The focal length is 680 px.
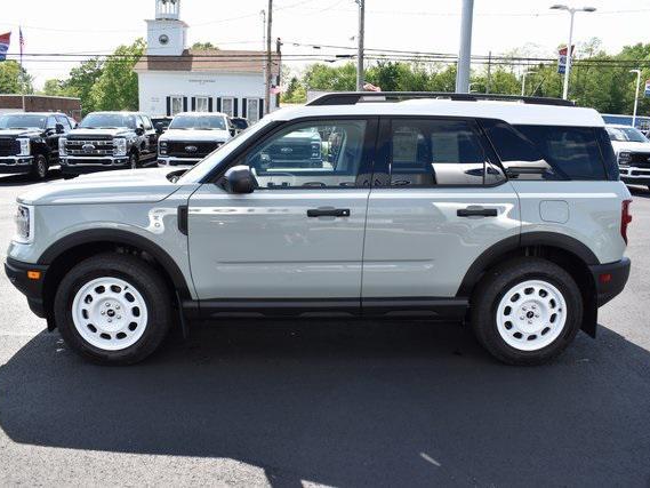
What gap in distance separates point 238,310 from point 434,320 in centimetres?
146

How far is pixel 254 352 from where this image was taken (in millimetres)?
5344

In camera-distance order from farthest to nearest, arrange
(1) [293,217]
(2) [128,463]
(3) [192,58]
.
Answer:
(3) [192,58]
(1) [293,217]
(2) [128,463]

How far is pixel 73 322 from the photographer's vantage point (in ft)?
16.1

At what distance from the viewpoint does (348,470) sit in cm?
351

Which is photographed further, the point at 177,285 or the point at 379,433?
the point at 177,285

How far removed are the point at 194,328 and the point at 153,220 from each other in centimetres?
152

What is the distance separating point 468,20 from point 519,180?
22.9ft

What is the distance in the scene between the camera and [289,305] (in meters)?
4.87

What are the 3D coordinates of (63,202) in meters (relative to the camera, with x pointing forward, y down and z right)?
(4.81, -0.29, -1.86)

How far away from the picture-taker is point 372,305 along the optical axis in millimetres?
4905

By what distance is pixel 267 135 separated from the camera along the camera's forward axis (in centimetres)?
489

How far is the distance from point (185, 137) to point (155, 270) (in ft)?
41.4

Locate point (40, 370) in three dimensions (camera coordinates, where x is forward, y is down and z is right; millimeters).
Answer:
(4840, 909, -2039)

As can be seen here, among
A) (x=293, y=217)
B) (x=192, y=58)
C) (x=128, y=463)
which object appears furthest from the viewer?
(x=192, y=58)

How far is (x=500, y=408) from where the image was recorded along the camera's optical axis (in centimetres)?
434

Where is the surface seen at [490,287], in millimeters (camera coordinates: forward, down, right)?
(5053, 323, 1233)

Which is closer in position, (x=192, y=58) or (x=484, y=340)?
(x=484, y=340)

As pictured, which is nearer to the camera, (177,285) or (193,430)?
(193,430)

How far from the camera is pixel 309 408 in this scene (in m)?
4.28

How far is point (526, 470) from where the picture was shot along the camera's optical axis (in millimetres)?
3553

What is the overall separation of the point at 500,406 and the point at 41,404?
115 inches

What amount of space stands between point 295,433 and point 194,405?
2.50 feet
